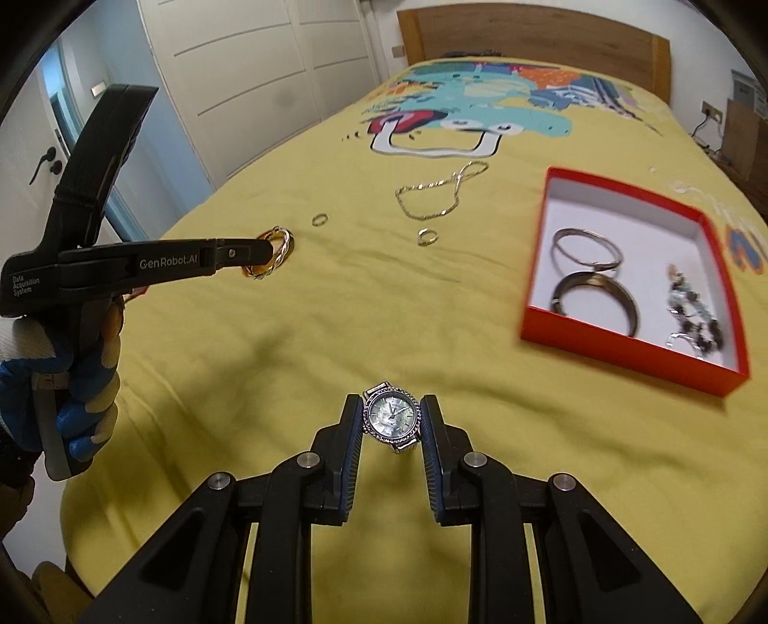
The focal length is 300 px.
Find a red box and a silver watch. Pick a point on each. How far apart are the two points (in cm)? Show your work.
Red box: at (571, 334), depth ≈ 16.4 cm
Silver watch: at (390, 410), depth ≈ 11.3 cm
Difference in the image plane ≈ 12.0 cm
Depth difference = 16.4 - 11.3 = 5.1 cm
Straight-line distance = √(difference in the image plane² + depth difference²) = √(12.0² + 5.1²) = 13.0 cm
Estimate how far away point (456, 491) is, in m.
0.070
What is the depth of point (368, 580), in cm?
12.0
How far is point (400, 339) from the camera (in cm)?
22.1
